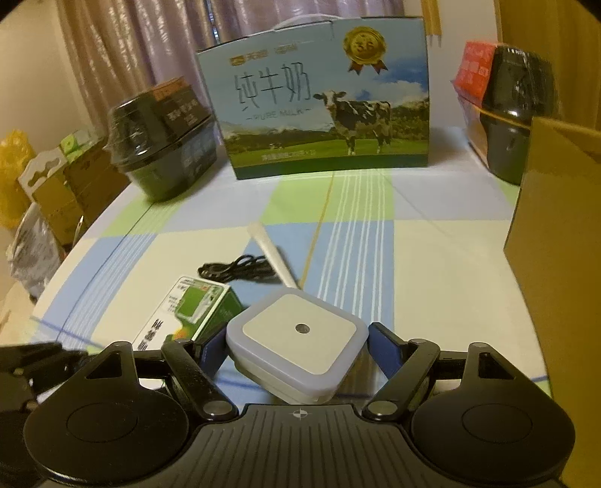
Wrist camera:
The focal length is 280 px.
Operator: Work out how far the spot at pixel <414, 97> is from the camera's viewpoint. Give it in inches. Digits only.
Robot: 10.6
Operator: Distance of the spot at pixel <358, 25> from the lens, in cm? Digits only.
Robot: 21.9
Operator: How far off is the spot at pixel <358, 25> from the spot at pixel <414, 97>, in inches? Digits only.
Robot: 4.2
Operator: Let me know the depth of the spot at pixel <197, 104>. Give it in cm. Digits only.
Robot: 39.0
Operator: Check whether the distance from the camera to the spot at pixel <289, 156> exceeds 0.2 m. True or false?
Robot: True
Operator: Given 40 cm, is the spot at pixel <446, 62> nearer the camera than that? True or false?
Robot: False
